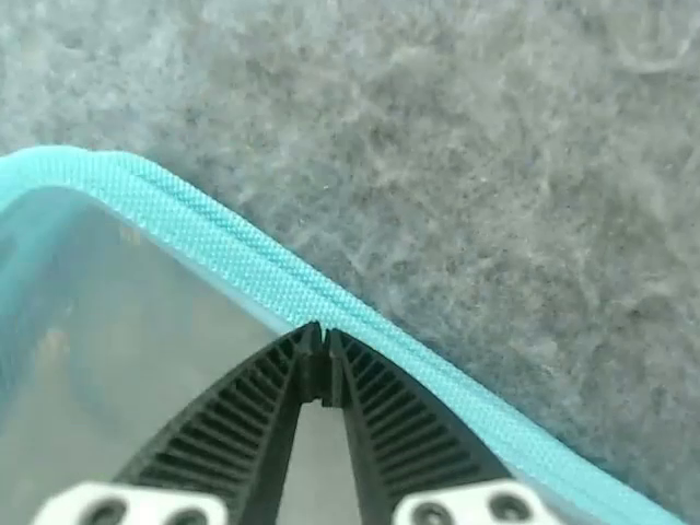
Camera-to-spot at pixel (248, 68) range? 14 centimetres.
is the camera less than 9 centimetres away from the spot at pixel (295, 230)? No.
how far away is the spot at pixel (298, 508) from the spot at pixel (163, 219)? 9 centimetres.
